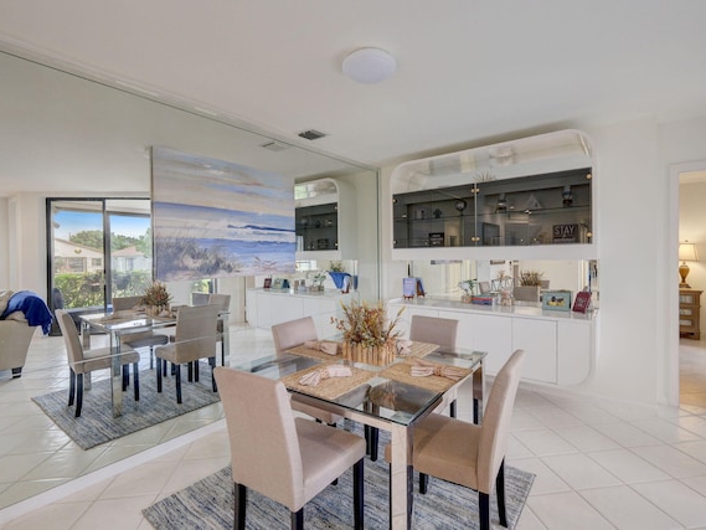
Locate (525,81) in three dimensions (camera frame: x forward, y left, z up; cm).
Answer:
(231, -115, 122)

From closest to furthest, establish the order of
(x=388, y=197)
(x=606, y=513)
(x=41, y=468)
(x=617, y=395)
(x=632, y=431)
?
(x=606, y=513), (x=41, y=468), (x=632, y=431), (x=617, y=395), (x=388, y=197)

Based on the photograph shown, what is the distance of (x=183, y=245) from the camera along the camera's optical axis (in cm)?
281

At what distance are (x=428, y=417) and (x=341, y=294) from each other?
8.29ft

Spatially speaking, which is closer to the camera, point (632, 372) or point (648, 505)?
point (648, 505)

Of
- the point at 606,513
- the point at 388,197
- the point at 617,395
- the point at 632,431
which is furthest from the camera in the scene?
the point at 388,197

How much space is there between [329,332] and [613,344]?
9.34 ft

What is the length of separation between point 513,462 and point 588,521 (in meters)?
0.57

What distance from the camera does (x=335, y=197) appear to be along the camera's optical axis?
4.29 meters

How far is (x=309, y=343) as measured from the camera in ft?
8.38

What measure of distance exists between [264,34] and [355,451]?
7.18 feet

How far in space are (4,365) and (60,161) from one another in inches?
54.6

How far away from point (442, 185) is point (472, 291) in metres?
1.25

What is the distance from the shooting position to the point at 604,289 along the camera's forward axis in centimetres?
316

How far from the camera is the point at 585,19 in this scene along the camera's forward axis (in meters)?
1.69

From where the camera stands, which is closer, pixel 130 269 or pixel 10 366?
pixel 10 366

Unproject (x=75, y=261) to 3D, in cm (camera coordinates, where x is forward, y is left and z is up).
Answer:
(258, 199, 3)

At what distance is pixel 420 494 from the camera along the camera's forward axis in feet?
6.79

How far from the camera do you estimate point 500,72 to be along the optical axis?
220 cm

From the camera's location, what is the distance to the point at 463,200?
3.75 metres

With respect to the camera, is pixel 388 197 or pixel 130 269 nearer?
pixel 130 269

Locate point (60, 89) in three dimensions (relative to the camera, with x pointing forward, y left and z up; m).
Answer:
(2.23, 1.81, 1.08)

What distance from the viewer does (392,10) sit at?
5.47 ft
